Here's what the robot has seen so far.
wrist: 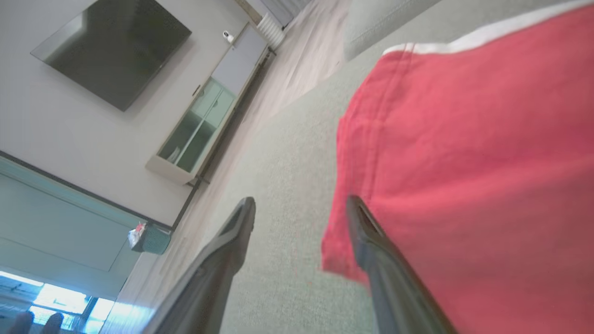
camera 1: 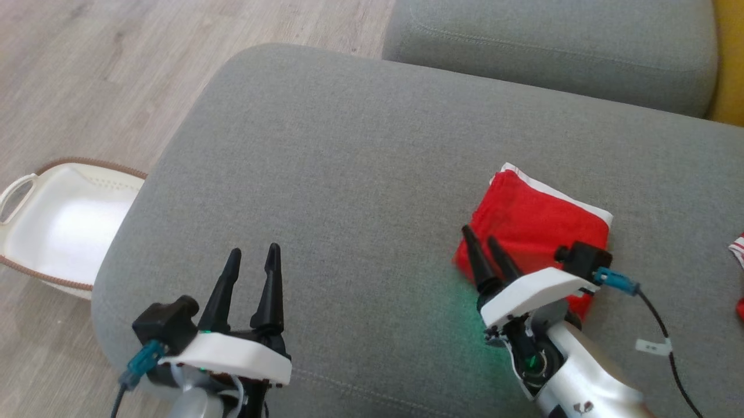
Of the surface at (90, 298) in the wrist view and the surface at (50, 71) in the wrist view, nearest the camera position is the surface at (50, 71) in the wrist view.
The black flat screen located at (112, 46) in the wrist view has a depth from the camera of 6 feet.
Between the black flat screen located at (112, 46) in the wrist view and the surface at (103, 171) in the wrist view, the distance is 4 feet.
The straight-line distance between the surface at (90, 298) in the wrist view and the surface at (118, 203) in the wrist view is 4 feet.
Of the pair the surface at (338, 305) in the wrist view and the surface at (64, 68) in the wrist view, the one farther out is the surface at (64, 68) in the wrist view.
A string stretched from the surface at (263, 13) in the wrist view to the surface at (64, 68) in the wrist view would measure 9 feet.
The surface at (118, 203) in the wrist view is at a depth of 6 feet.
